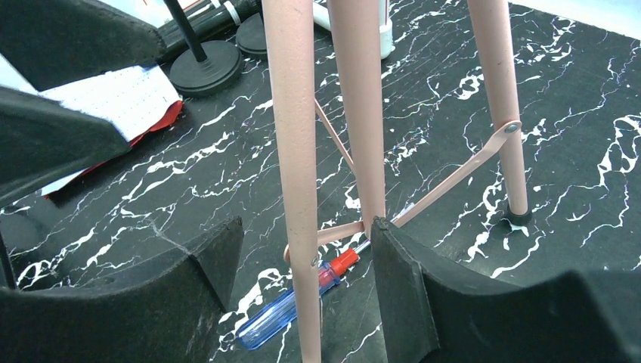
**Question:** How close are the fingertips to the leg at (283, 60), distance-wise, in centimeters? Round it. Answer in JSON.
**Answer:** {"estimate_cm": 8}

